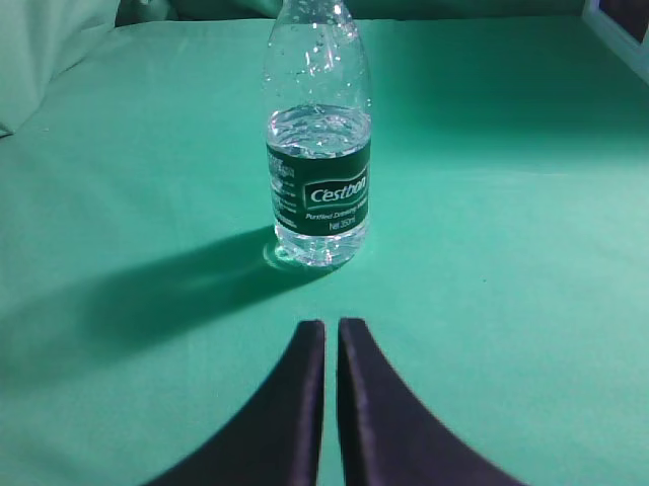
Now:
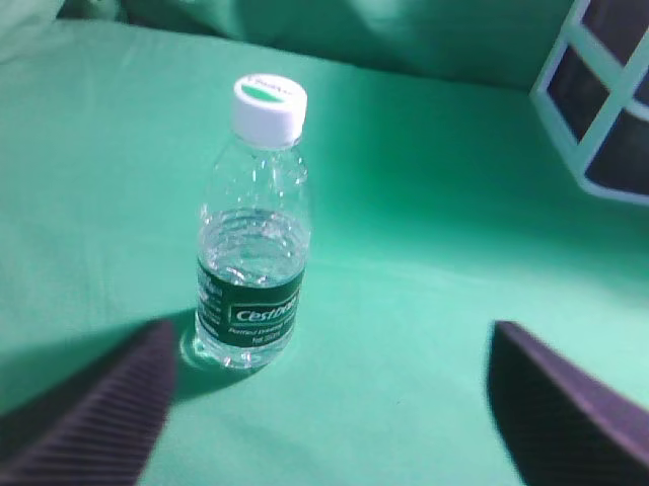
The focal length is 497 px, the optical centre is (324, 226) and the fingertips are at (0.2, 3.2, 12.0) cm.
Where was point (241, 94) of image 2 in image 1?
out of view
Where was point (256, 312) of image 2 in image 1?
[328, 190]
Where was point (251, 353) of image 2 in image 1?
[331, 245]
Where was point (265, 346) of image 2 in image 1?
[342, 237]
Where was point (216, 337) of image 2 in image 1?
[295, 230]
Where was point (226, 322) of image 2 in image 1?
[302, 208]
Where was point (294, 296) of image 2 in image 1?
[364, 174]
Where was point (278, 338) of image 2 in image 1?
[353, 226]
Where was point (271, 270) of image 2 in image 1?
[337, 143]
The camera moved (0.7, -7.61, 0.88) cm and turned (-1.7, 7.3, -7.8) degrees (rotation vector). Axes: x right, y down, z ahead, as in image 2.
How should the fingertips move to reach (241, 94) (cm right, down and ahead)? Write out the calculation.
In image 1: out of view, so can't triangulate
Estimated depth ≈ 21.5 cm
Right of the camera = (x − centre x) × depth / focal length = (241 − 324) × 21.5 / 497 = -3.6 cm
Down from the camera = (y − centre y) × depth / focal length = (94 − 226) × 21.5 / 497 = -5.7 cm
Offset = (right, down, depth) − fingertips = (-3.6, -5.7, 21.5) − (0.2, 3.2, 12.0) = (-3.8, -8.9, 9.5) cm
Between the fingers? no
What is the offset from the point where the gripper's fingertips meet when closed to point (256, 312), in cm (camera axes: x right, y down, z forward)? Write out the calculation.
In image 1: (328, 190)
Lens distortion: small
Corrected for the turn = (328, 190) rotated by (1.7, -7.3, 7.8) degrees = (270, 171)
Disparity in y = 171 − 312 = -141 px
Pixels from centre = 171 − 226 = -55 px
Depth = (focal length × move down − pixels from centre × move ahead) / disparity = (497 × (-7.61) − (-55) × 0.88) / (-141) = (-3782.17 − (-48.4)) / (-141) = -3733.77 / (-141) = 26.5 cm
Right of the camera = (x − centre x) × depth / focal length = (256 − 324) × 26.5 / 497 = -3.6 cm
Down from the camera = (y − centre y) × depth / focal length = (312 − 226) × 26.5 / 497 = 4.6 cm
Offset = (right, down, depth) − fingertips = (-3.6, 4.6, 26.5) − (0.2, 3.2, 12.0) = (-3.8, 1.4, 14.5) cm
Between the fingers? no
